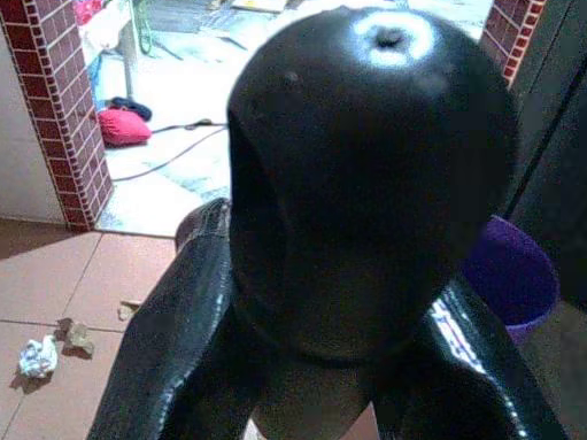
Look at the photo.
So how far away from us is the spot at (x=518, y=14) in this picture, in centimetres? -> 87.3
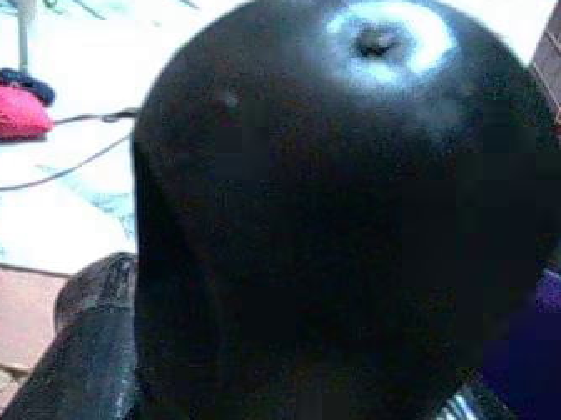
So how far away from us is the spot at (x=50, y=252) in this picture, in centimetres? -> 119.9
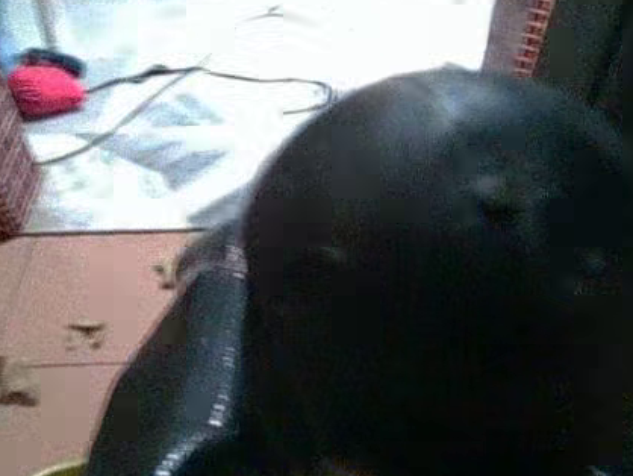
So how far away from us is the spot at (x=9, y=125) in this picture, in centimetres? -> 110.9
